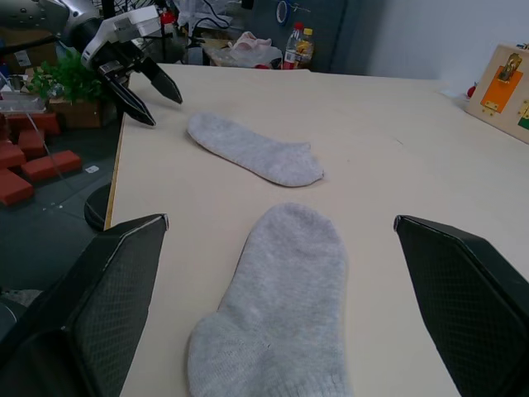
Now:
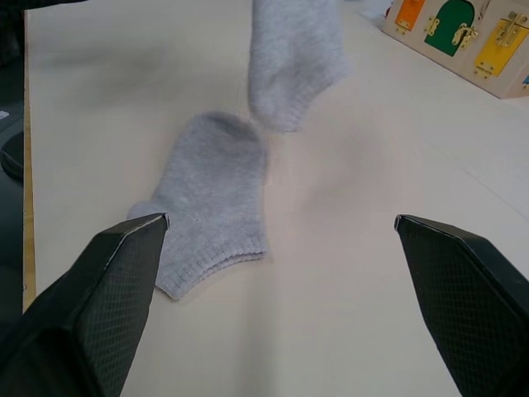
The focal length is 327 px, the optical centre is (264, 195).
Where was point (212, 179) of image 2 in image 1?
[287, 286]
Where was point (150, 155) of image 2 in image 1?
[221, 250]
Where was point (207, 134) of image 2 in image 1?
[283, 229]
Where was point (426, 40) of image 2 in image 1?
[519, 123]
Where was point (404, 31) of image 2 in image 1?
[492, 113]
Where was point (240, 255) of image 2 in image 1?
out of view
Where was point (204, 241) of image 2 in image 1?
[276, 374]
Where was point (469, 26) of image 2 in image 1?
out of view
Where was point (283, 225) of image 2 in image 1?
[370, 360]
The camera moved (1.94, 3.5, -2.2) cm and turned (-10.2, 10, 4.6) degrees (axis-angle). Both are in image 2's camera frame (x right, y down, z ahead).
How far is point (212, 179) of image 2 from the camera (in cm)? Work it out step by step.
Same point in image 1: (287, 286)
Lens distortion: small
Corrected for the turn = (287, 286) rotated by (10.2, -10, -4.6) degrees = (235, 226)
Parallax in y = 226 - 179 = 47 px
Pixels from centre = 226 - 195 = 31 px
Depth = (focal length * move down - pixels from centre * move ahead) / parallax = (327 * 3.5 - 31 * (-2.2)) / 47 = (1144.5 - (-68.2)) / 47 = 1212.7 / 47 = 25.8 cm
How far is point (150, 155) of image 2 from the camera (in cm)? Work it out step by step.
Same point in image 1: (221, 250)
Lens distortion: small
Corrected for the turn = (221, 250) rotated by (10.2, -10, -4.6) degrees = (164, 198)
Parallax in y = 198 - 155 = 43 px
Pixels from centre = 198 - 195 = 3 px
Depth = (focal length * move down - pixels from centre * move ahead) / parallax = (327 * 3.5 - 3 * (-2.2)) / 43 = (1144.5 - (-6.6)) / 43 = 1151.1 / 43 = 26.8 cm
